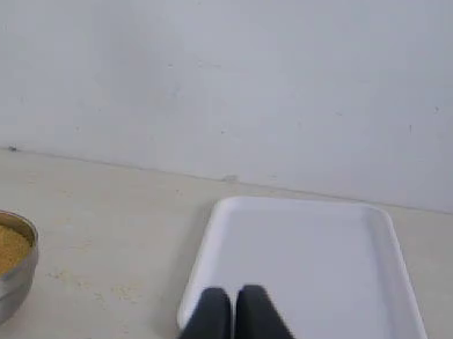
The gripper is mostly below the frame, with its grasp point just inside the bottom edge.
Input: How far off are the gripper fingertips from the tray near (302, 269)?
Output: 43.9 centimetres
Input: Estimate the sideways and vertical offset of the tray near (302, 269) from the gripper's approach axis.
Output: right: 6.8 centimetres / down: 20.5 centimetres
